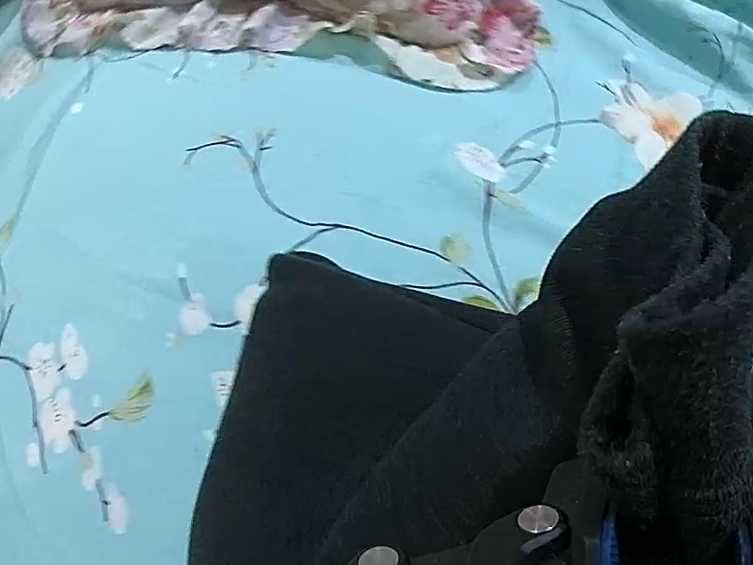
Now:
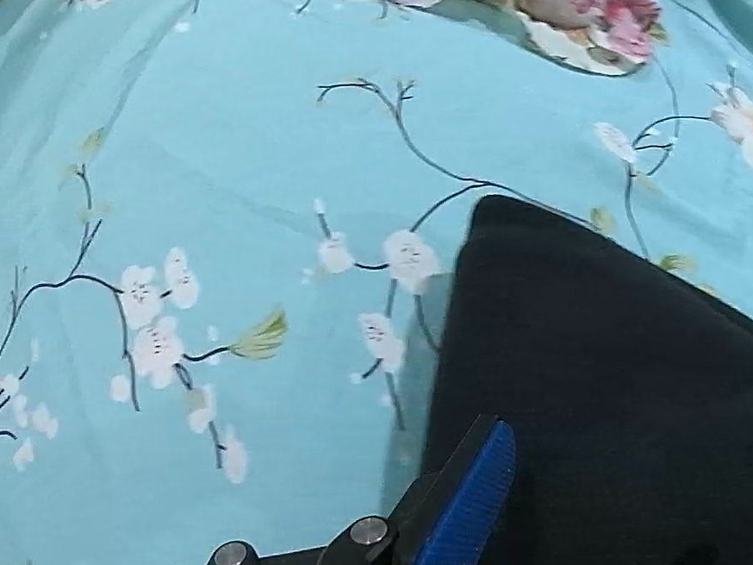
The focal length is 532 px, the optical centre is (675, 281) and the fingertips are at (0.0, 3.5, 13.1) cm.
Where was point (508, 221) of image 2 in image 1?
[288, 279]
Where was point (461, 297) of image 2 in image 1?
[247, 359]
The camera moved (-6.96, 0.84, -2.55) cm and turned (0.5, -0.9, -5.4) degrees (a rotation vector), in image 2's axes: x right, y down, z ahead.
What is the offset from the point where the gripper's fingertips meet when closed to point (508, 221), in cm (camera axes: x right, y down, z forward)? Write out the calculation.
Match in image 1: (288, 279)
Lens distortion: too large to triangulate
Depth ≈ 19.2 cm
Right of the camera ≈ -6.3 cm
Down from the camera ≈ -2.3 cm
Offset = (right, down, depth) - fingertips = (-6.3, -2.3, 19.2) - (0.0, 3.5, 13.1) = (-6.3, -5.8, 6.1) cm
Between the fingers? no
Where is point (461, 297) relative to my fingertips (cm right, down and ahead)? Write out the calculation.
Match in image 1: (247, 359)
Lens distortion: too large to triangulate
Depth ≈ 17.2 cm
Right of the camera ≈ -7.3 cm
Down from the camera ≈ 0.5 cm
Offset = (right, down, depth) - fingertips = (-7.3, 0.5, 17.2) - (0.0, 3.5, 13.1) = (-7.3, -3.0, 4.1) cm
Between the fingers? no
